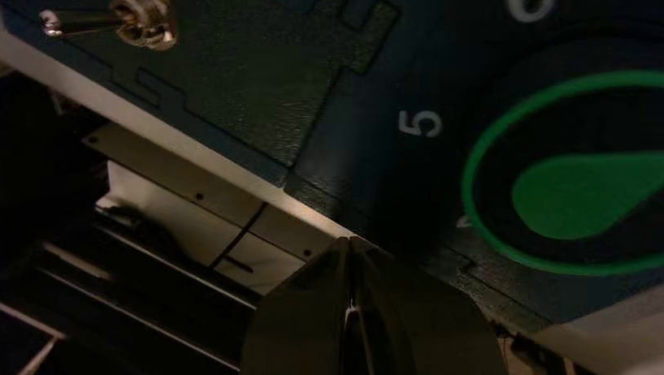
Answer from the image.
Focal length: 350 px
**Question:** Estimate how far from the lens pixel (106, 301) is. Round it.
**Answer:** Measured from the camera, pixel (106, 301) is 29 cm away.

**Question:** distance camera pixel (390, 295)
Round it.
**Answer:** Pixel (390, 295) lies at roughly 9 cm from the camera.

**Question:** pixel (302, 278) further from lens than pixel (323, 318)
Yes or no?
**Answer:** Yes

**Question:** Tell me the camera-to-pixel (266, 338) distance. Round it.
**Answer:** The z-distance from the camera to pixel (266, 338) is 7 cm.

